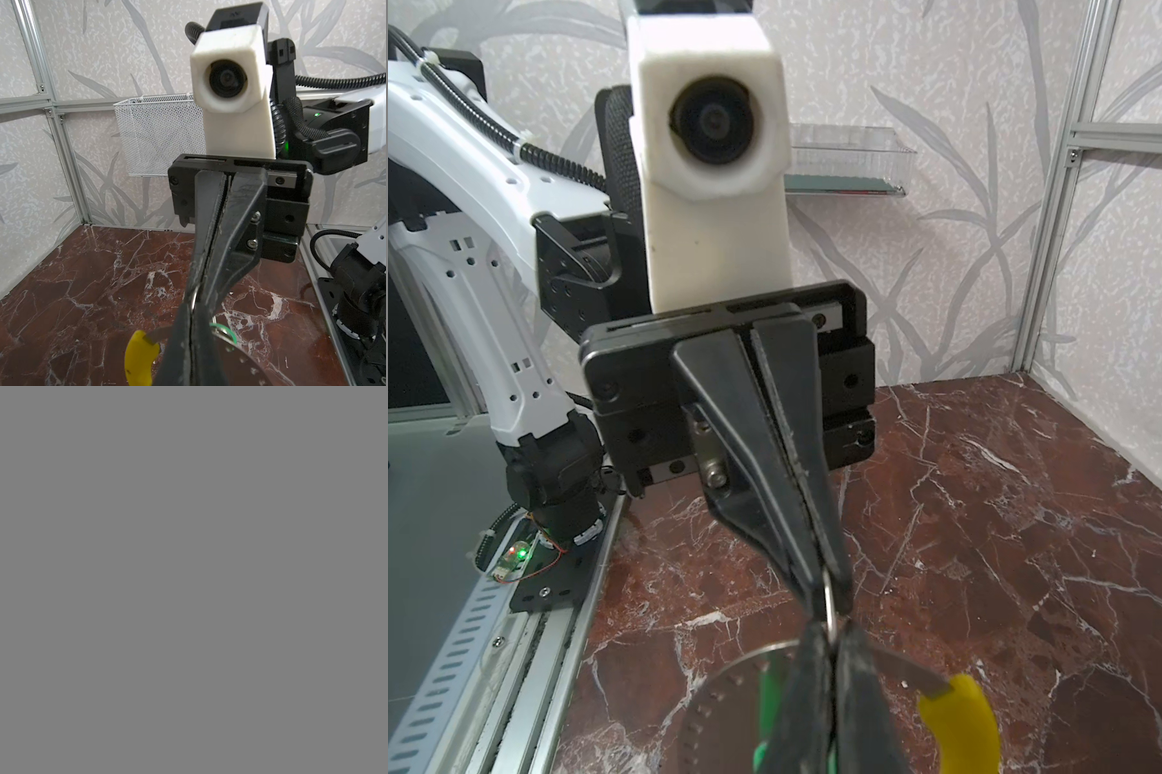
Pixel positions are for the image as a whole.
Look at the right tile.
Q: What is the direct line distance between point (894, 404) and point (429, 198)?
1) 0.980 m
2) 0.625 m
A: 2)
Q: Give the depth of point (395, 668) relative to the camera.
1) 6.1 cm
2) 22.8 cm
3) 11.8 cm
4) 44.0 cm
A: 4)
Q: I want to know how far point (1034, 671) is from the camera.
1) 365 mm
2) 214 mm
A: 1)
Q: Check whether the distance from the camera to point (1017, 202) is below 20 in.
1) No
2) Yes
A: 1)
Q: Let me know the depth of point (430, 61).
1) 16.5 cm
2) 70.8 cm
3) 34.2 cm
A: 3)
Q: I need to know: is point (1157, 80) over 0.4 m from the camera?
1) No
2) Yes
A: 2)
